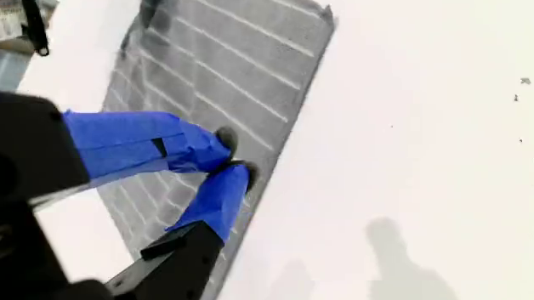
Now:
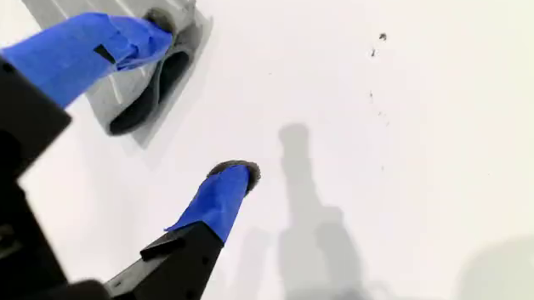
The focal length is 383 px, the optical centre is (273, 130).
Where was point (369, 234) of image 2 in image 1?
[528, 295]
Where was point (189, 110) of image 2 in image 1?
[296, 167]
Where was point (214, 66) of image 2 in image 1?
[320, 121]
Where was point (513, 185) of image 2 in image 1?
out of view
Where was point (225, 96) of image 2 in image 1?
[335, 150]
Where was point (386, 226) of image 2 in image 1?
out of view
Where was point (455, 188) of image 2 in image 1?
out of view
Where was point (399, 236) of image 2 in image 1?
out of view
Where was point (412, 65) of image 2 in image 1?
out of view
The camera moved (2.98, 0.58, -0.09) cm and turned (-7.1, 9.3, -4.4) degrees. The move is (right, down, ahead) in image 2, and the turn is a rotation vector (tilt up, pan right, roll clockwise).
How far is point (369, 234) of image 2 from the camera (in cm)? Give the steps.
In image 1: (528, 295)
Lens distortion: small
Corrected for the turn = (528, 295) rotated by (7.1, -9.3, 4.4) degrees = (428, 245)
Disparity in x = 428 - 369 = 59 px
Pixels from centre = 428 - 273 = 155 px
Depth = (focal length · move right - pixels from centre · move ahead) / disparity = (383 · 2.98 - 155 · (-0.09)) / 59 = (1141.34 - (-13.95)) / 59 = 1155.29 / 59 = 19.6 cm
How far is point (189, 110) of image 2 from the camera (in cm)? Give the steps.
In image 1: (296, 167)
Lens distortion: small
Corrected for the turn = (296, 167) rotated by (7.1, -9.3, 4.4) degrees = (233, 119)
Disparity in x = 233 - 189 = 44 px
Pixels from centre = 233 - 273 = -40 px
Depth = (focal length · move right - pixels from centre · move ahead) / disparity = (383 · 2.98 - (-40) · (-0.09)) / 44 = (1141.34 - 3.6) / 44 = 1137.74 / 44 = 25.9 cm
